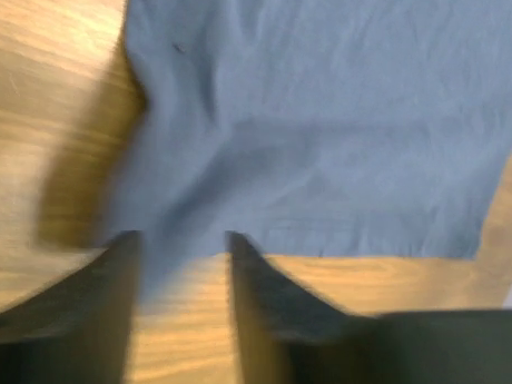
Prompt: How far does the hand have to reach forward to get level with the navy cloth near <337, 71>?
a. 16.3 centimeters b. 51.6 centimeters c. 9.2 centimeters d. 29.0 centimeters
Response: a

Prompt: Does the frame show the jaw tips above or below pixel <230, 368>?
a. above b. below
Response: a

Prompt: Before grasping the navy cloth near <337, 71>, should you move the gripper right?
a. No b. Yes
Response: b

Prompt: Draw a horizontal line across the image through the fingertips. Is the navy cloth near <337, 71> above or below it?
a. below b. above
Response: b

